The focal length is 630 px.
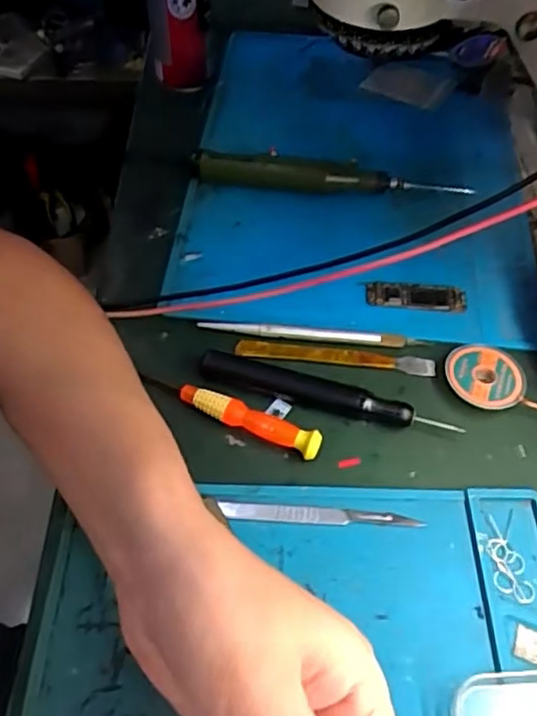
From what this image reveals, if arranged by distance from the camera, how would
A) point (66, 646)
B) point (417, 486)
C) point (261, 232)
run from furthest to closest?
point (261, 232), point (417, 486), point (66, 646)

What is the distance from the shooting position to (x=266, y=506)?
0.330 metres

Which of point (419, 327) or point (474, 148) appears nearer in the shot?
point (419, 327)

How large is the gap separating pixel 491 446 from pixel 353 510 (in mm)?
89

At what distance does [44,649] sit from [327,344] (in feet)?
0.725

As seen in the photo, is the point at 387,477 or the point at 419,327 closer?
the point at 387,477

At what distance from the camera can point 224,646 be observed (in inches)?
8.17

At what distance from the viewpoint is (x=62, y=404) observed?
0.983 feet

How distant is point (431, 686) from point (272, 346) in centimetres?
19.8

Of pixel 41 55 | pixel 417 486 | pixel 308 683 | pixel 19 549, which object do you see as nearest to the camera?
pixel 308 683

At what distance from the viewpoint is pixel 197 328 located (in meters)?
0.399

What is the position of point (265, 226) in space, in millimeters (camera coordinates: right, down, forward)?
(-2, -95, 448)

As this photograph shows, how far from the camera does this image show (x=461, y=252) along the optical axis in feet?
1.440

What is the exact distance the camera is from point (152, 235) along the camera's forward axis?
447mm

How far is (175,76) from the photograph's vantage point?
1.829ft

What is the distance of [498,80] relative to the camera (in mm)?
523

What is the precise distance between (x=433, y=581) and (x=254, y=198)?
28.8 cm

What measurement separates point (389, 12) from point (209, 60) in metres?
0.234

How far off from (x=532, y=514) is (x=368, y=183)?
0.255 metres

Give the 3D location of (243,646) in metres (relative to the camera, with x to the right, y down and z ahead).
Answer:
(-0.008, 0.094, 0.208)

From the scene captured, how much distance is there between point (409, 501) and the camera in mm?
336

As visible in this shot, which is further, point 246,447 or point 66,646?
point 246,447

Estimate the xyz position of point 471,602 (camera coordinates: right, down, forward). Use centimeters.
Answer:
(9.8, 11.8, 30.9)
